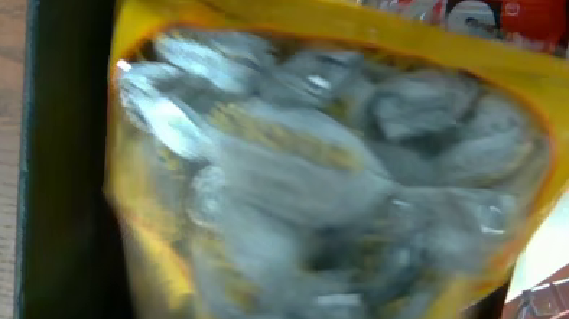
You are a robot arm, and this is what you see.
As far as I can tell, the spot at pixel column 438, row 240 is 8 cm from the camera.
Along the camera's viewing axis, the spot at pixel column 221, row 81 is 8 cm out.
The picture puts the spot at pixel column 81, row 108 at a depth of 9 cm.
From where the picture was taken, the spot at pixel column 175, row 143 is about 8 cm away.
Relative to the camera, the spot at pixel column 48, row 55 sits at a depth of 8 cm.
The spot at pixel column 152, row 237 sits 9 cm from the camera.
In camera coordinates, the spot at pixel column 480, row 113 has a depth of 8 cm.
